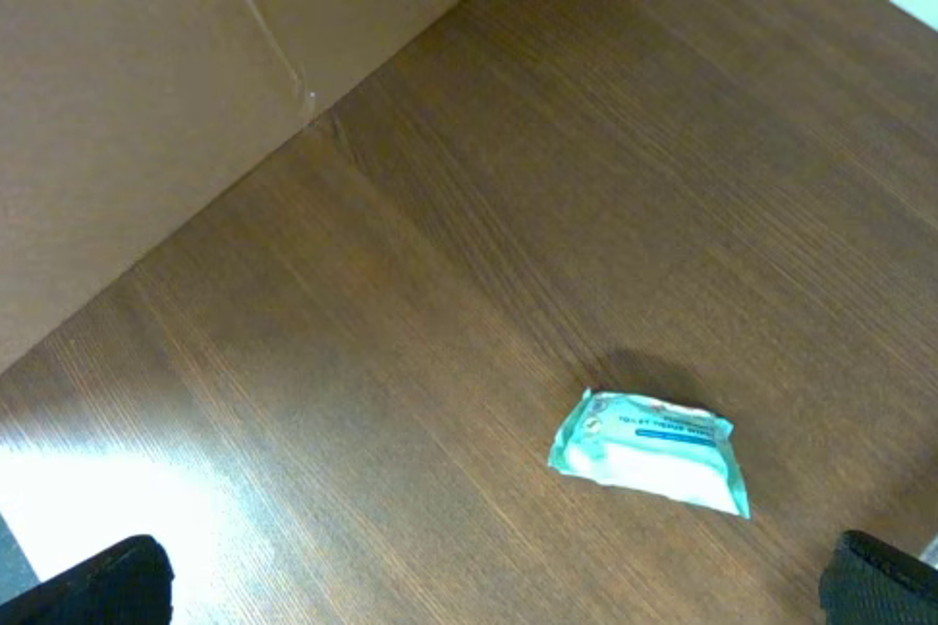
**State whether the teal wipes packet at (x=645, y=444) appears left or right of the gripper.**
Right

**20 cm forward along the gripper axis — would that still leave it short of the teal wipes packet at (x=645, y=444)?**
Yes

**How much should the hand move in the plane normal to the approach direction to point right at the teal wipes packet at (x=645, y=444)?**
Right 7.8 cm; down 15.3 cm

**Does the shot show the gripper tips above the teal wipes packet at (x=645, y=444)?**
No

